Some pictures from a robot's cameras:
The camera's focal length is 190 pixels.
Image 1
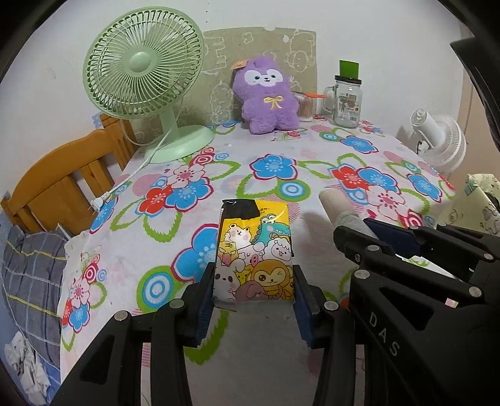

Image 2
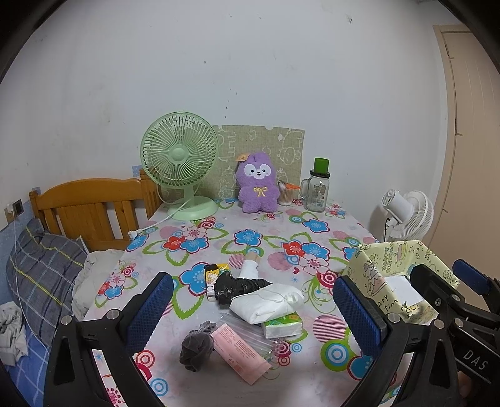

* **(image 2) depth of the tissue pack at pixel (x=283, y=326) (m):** 0.223
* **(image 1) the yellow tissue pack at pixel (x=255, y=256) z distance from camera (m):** 0.110
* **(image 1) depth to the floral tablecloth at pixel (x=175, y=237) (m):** 0.212
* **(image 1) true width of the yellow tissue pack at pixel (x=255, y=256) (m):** 0.046
